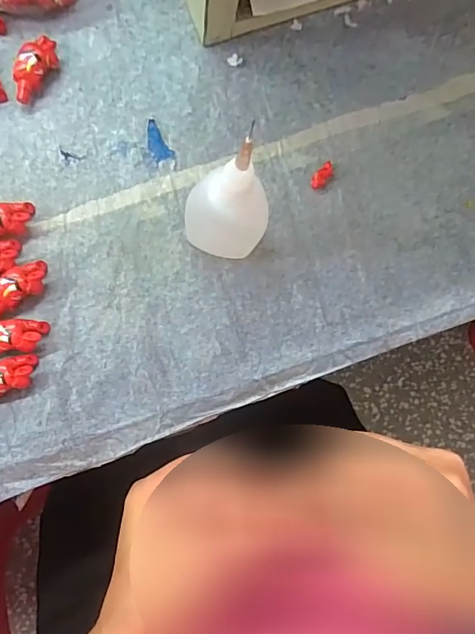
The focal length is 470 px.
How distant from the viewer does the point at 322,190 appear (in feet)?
1.023

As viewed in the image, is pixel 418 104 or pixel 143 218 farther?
pixel 418 104

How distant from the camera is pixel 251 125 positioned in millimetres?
313

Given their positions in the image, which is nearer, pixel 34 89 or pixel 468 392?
pixel 34 89

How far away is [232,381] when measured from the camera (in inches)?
11.31

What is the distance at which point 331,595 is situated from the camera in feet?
0.755

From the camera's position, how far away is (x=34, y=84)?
289mm

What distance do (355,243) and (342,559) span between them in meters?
0.188

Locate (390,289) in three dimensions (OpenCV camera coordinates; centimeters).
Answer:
(9.6, -1.5, 30.7)

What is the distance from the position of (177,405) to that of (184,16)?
24.2 centimetres

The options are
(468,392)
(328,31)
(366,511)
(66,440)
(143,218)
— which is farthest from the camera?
(468,392)

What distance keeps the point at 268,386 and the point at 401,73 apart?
0.220m

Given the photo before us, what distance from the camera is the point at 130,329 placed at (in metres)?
0.282

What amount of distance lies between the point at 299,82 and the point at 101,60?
0.406 ft

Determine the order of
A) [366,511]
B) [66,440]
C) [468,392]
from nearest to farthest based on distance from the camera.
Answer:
[366,511], [66,440], [468,392]

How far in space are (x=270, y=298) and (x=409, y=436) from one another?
2.799 ft

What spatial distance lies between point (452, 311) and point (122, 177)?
22.5 cm

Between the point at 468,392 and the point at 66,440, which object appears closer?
the point at 66,440

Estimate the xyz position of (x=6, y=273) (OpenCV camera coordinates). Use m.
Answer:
(-0.131, -0.023, 0.265)

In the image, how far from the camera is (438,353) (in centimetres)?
106.1

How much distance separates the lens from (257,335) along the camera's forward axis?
0.292m

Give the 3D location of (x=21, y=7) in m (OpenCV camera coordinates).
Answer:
(-0.130, -0.183, 0.299)

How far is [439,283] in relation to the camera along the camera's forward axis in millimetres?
314
